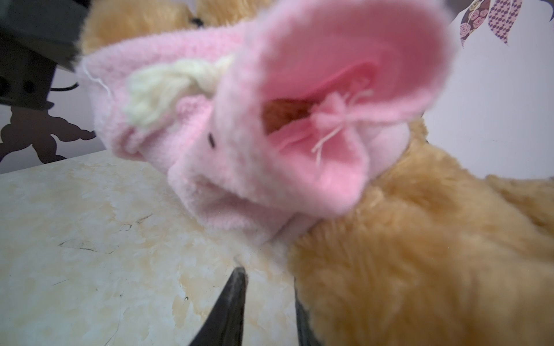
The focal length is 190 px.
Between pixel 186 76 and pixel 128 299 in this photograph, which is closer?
pixel 186 76

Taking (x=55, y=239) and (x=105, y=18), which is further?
(x=55, y=239)

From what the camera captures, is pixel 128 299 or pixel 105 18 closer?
pixel 105 18

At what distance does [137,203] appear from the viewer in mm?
316

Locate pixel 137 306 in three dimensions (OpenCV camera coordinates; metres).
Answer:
(-0.129, 0.131, 0.191)

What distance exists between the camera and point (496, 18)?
0.356 metres

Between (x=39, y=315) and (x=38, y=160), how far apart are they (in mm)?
412

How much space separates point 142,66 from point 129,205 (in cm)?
31.1

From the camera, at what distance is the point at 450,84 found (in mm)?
416

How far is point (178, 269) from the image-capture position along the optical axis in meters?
0.226

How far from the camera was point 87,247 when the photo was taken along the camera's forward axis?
24.0 cm

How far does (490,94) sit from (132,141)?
598 mm

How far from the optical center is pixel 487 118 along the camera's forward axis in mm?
398

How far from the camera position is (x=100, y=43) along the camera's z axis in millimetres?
80

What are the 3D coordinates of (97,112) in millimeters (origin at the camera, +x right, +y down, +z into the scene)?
(-70, -20, 79)

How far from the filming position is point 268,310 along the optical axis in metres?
0.197

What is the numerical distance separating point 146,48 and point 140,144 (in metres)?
0.034

